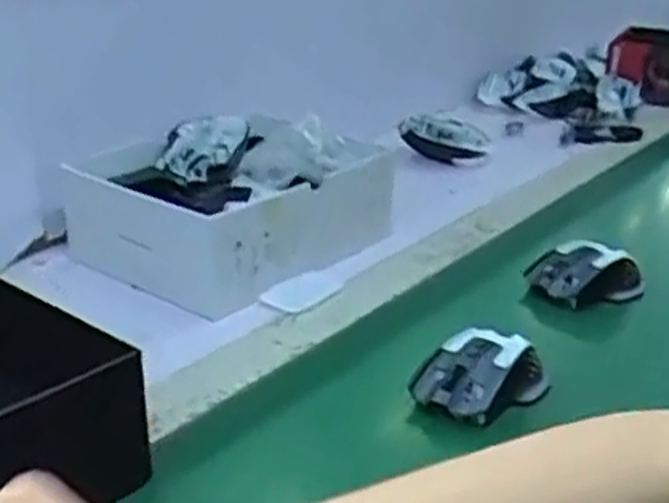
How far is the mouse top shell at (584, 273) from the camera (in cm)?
77.0
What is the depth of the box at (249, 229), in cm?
84.4
